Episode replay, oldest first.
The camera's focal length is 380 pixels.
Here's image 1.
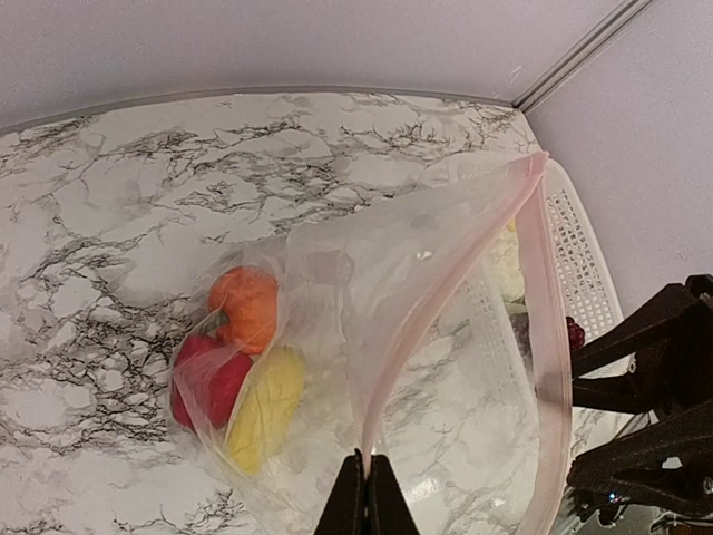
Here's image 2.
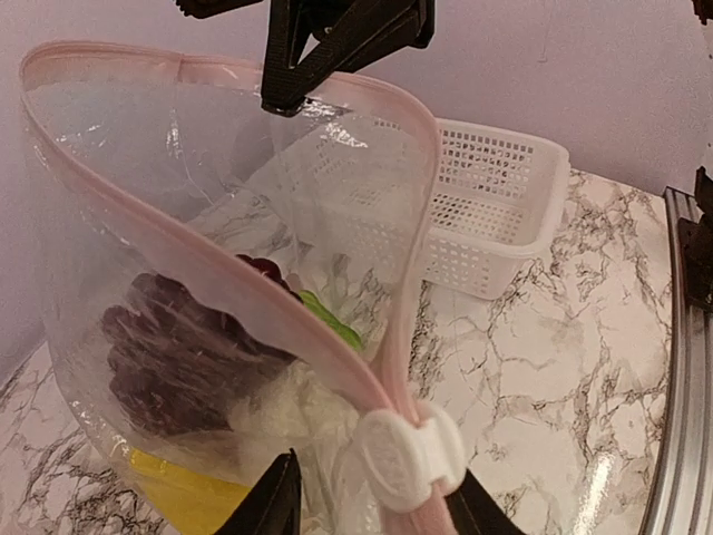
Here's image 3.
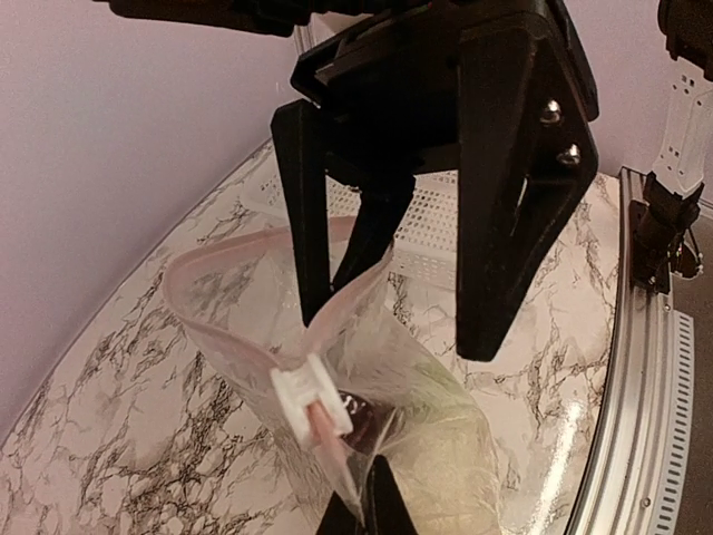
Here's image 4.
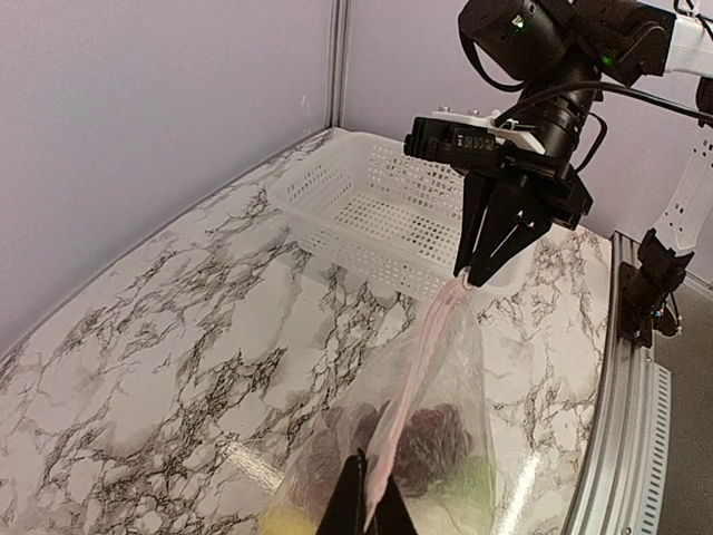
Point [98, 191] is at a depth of forty-six centimetres.
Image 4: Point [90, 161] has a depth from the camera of forty-two centimetres.
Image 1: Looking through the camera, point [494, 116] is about sixty-eight centimetres away.
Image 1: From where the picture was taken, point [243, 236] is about forty-one centimetres away.
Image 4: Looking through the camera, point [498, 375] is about forty-four centimetres away.
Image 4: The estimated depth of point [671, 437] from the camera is thirty-seven centimetres.
